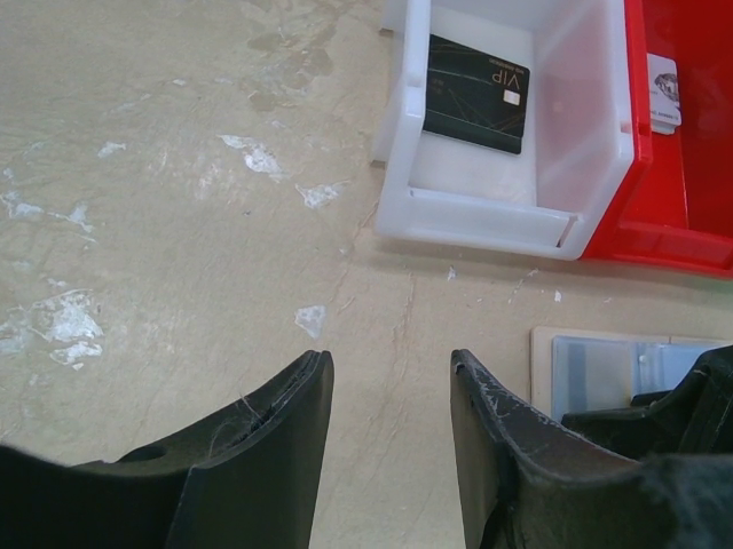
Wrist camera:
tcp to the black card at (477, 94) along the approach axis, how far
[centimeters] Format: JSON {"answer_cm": 21.5}
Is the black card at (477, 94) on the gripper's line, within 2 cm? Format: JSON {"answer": false}
